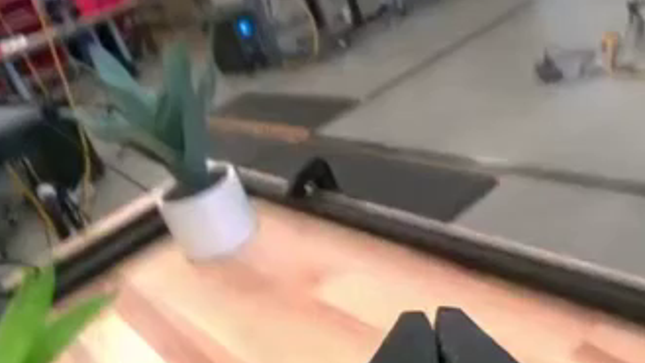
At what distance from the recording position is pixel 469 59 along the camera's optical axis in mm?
4158

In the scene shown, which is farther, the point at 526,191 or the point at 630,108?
the point at 630,108

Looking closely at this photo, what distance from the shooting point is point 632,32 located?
3564 mm

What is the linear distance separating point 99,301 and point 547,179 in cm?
234.3

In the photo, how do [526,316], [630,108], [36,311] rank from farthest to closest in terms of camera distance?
1. [630,108]
2. [526,316]
3. [36,311]

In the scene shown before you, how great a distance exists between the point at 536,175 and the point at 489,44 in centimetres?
200.5

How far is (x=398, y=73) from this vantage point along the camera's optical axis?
4.389 metres

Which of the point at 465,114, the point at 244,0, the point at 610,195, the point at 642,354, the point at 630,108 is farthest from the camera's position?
the point at 244,0

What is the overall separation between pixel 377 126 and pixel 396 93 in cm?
50.4

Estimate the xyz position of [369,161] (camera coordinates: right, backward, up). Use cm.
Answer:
(24.6, -323.1, 9.6)

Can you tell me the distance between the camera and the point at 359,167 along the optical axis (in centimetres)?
320.3

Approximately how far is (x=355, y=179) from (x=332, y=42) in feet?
8.961

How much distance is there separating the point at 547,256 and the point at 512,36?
4037 millimetres

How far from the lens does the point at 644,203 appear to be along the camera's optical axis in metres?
2.103

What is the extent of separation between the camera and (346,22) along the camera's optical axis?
5.619 metres

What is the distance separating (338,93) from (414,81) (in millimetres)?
582

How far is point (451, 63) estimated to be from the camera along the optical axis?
420.2 cm

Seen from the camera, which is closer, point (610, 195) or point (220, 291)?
point (220, 291)

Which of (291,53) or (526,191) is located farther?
(291,53)

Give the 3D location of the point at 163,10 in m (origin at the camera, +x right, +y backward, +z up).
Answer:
(-1.318, -5.460, 1.419)

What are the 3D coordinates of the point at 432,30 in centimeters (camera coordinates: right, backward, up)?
(88.4, -507.8, 119.8)

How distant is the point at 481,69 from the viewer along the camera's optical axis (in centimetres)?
390.0

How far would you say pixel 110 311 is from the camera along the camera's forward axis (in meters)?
0.697
